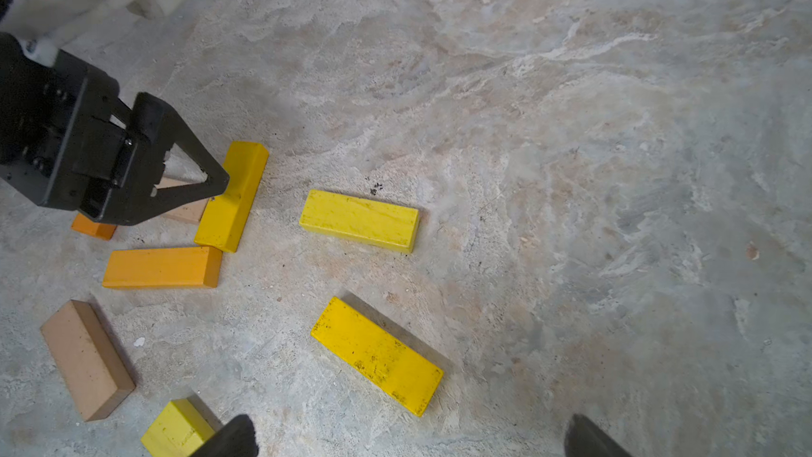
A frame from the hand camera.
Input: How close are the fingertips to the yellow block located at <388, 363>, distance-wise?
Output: Distance is 11.6 centimeters.
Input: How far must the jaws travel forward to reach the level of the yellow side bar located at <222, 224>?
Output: Still 18.0 centimeters.
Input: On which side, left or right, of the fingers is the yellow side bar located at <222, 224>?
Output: Confirmed: left.
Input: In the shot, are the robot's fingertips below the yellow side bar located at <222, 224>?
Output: Yes.
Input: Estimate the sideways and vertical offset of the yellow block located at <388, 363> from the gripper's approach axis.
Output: You'd move 1.2 centimeters left and 6.9 centimeters down.
